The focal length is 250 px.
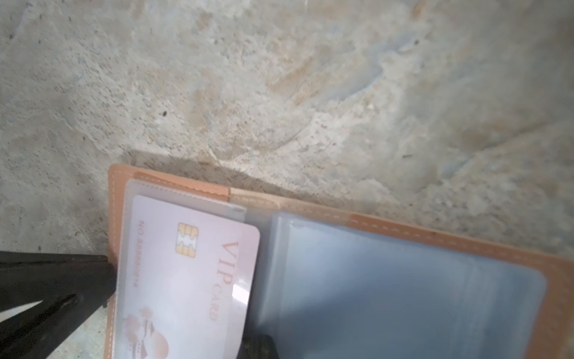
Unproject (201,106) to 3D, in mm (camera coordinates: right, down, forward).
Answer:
(-36, -27, 103)

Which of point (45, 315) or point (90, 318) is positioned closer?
point (45, 315)

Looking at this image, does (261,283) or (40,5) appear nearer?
(261,283)

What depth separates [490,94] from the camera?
8.3 centimetres

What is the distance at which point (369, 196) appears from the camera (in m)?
0.089

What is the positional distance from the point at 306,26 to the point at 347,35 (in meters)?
0.015

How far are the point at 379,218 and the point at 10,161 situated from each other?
0.197 meters

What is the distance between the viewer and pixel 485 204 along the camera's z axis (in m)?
0.082

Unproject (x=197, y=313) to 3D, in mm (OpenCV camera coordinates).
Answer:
(-36, 51, 94)

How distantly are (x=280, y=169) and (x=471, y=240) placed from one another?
63 mm

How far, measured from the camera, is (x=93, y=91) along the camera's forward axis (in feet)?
0.380

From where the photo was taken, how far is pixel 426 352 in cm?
8.2

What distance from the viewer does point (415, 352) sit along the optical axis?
8.3cm

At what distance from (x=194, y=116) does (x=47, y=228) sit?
0.107 m

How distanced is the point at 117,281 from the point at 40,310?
2.8 centimetres

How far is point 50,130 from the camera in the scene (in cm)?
12.2

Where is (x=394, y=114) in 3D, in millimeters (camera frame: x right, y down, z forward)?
(34, -18, 88)

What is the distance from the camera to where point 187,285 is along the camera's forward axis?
95mm

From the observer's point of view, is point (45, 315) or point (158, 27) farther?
point (158, 27)

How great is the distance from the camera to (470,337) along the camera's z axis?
0.264ft

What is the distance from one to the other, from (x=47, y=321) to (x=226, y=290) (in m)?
0.067
